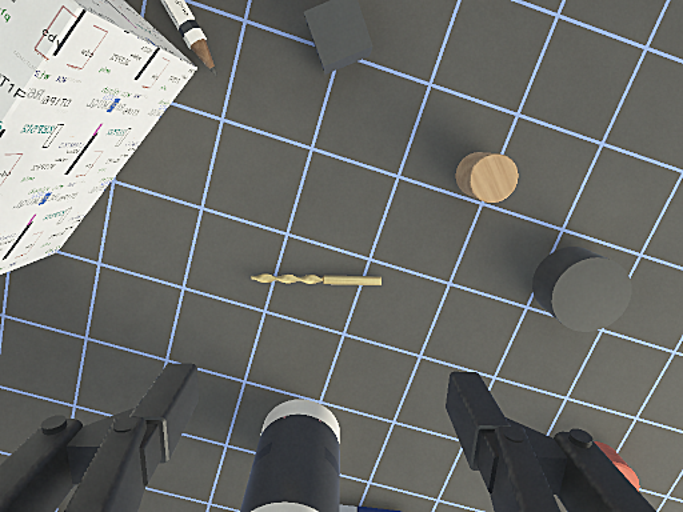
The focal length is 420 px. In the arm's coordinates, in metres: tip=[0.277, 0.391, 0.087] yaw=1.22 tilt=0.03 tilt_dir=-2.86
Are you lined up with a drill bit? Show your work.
Drill bit: pixel (323, 279)
Where the gripper would land: (331, 265)
Error right in the image ≈ -0.005 m
Error up in the image ≈ -0.007 m
Image right, in the arm's axes = (cos(yaw), sin(yaw)) = (cos(1.22), sin(1.22)) = (0.344, 0.939)
Image up, in the arm's axes = (-sin(yaw), cos(yaw)) = (-0.939, 0.344)
Move = error right × image right + error up × image up = -0.005 × (0.344, 0.939) + (-0.007) × (-0.939, 0.344) = (0.005, -0.007) m
Target = tip + move = (0.277, 0.391) + (0.005, -0.007) = (0.282, 0.384) m
Length of the move = √(0.005² + (-0.007)²) = 0.009 m
Lined up (within 0.02 m)? 0.009 < 0.02, so yes
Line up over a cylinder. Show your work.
Cylinder: pixel (487, 176)
Where the gripper would land: (331, 265)
Error right in the image ≈ 0.072 m
Error up in the image ≈ 0.055 m
Image right, in the arm's axes = (cos(yaw), sin(yaw)) = (cos(1.22), sin(1.22)) = (0.344, 0.939)
Image up, in the arm's axes = (-sin(yaw), cos(yaw)) = (-0.939, 0.344)
Move = error right × image right + error up × image up = 0.072 × (0.344, 0.939) + 0.055 × (-0.939, 0.344) = (-0.027, 0.087) m
Target = tip + move = (0.277, 0.391) + (-0.027, 0.087) = (0.250, 0.478) m
Length of the move = √((-0.027)² + 0.087²) = 0.091 m
Lined up to begin with (within 0.02 m)? 0.091 ≥ 0.02, so no
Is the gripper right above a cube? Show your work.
Cube: pixel (339, 34)
Where the gripper would land: (331, 265)
Error right in the image ≈ -0.001 m
Error up in the image ≈ 0.114 m
Image right, in the arm's axes = (cos(yaw), sin(yaw)) = (cos(1.22), sin(1.22)) = (0.344, 0.939)
Image up, in the arm's axes = (-sin(yaw), cos(yaw)) = (-0.939, 0.344)
Move = error right × image right + error up × image up = -0.001 × (0.344, 0.939) + 0.114 × (-0.939, 0.344) = (-0.107, 0.038) m
Target = tip + move = (0.277, 0.391) + (-0.107, 0.038) = (0.170, 0.429) m
Length of the move = √((-0.107)² + 0.038²) = 0.114 m
Lined up (within 0.02 m)? 0.114 ≥ 0.02, so no
